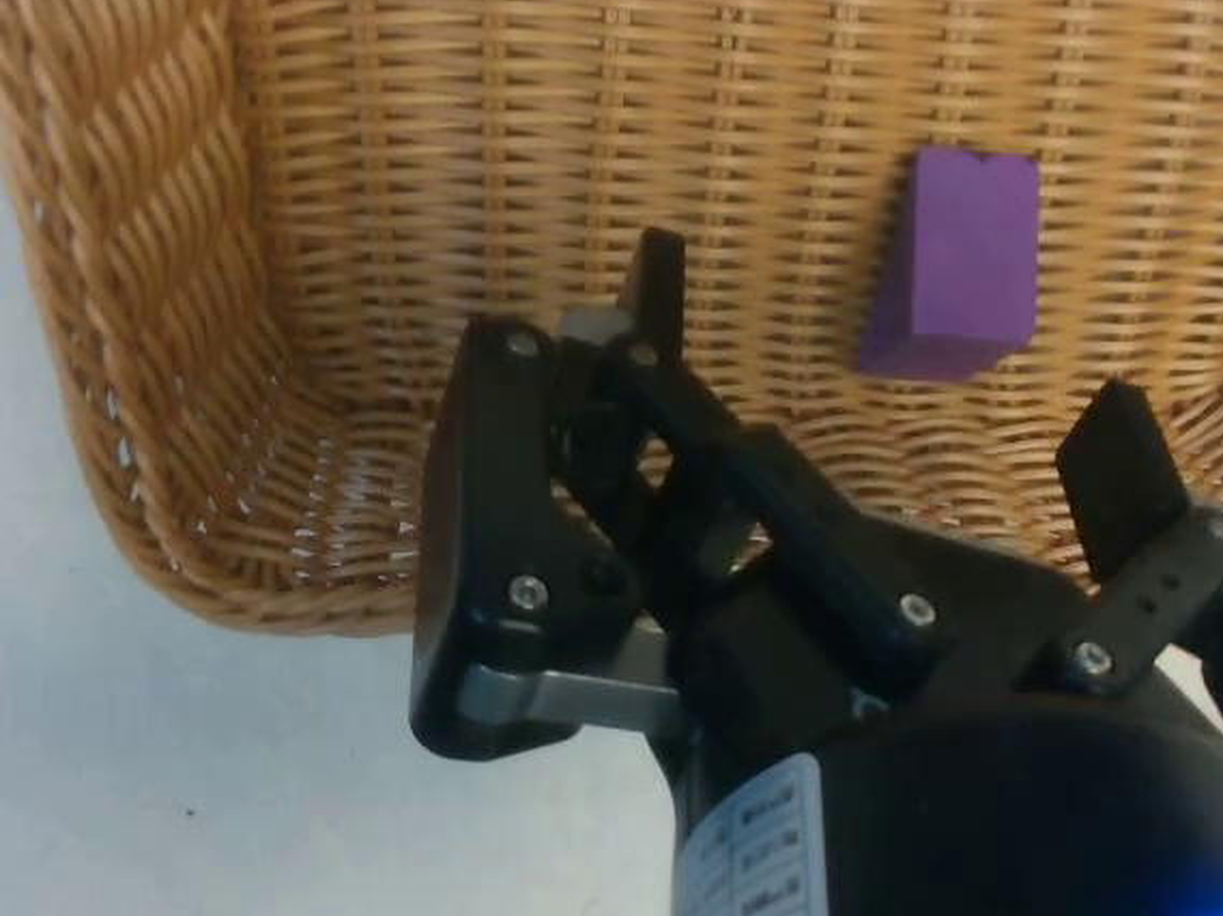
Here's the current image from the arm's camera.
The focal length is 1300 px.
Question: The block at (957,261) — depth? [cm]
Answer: 28.9 cm

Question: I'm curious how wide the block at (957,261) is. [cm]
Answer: 3.5 cm

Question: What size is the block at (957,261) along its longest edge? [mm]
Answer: 54 mm

